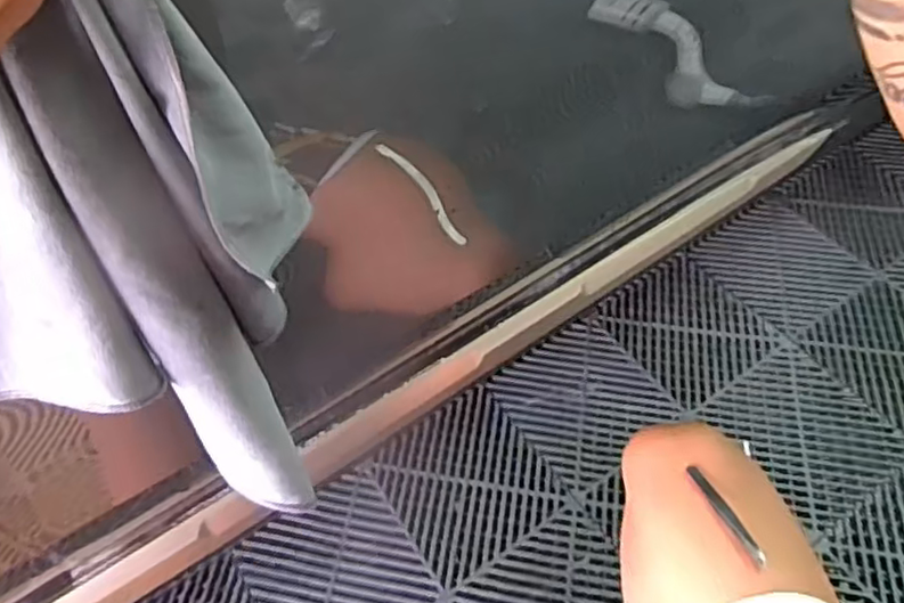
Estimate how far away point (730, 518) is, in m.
0.572
